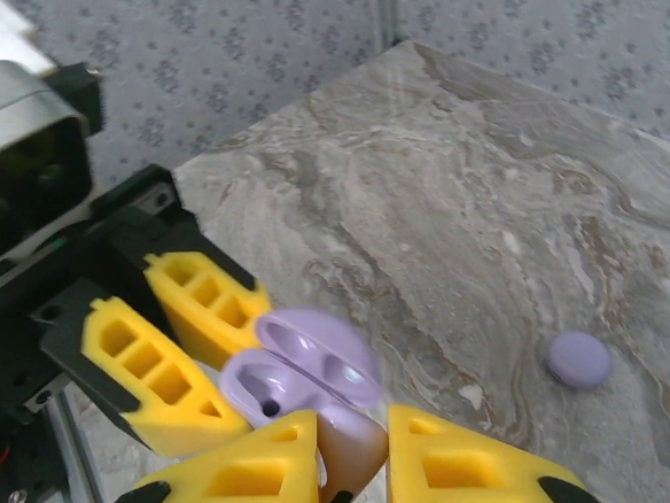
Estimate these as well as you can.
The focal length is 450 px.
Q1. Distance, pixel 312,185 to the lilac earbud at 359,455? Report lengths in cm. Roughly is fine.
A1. about 52cm

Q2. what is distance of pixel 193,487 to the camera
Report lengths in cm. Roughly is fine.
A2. about 6cm

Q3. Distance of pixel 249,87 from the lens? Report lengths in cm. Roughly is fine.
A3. about 74cm

